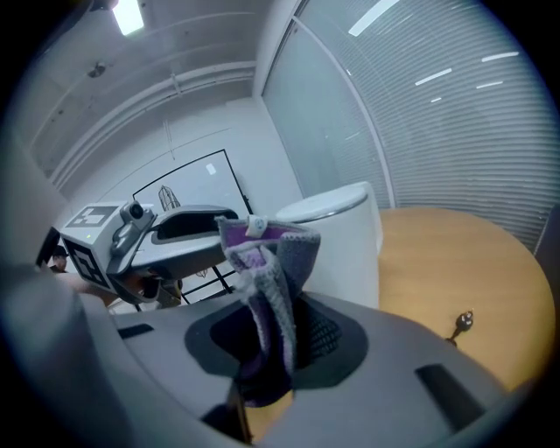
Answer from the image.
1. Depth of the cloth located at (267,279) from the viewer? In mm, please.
64 mm
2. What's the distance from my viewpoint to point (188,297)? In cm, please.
153.6 cm
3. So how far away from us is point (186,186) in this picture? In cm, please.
124.7 cm
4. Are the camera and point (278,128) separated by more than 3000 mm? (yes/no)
No
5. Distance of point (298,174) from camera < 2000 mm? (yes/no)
Yes
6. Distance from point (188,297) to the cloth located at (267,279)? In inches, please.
88.4 in
